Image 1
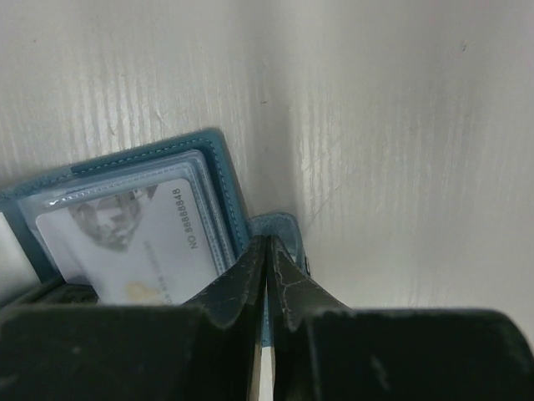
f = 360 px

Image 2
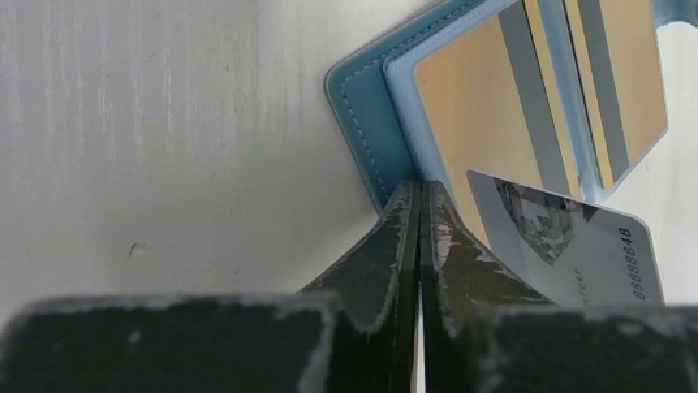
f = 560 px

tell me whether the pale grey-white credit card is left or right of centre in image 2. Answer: Right
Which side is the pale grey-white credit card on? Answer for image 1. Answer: Left
